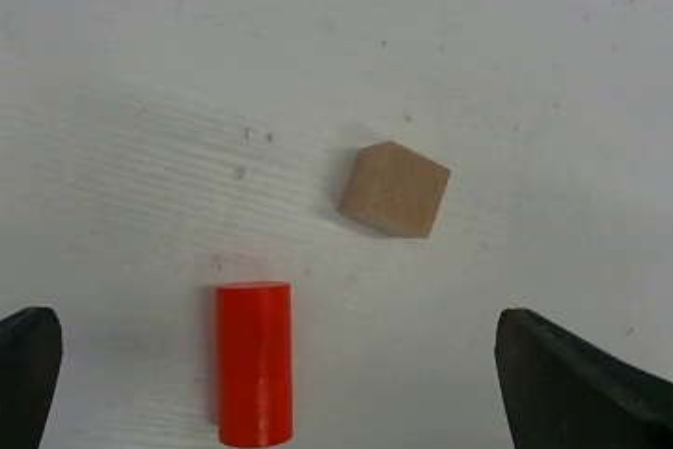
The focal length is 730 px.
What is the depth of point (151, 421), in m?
0.235
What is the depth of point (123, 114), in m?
0.230
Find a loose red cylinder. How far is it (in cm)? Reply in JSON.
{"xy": [254, 366], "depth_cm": 22.5}
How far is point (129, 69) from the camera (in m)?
0.231
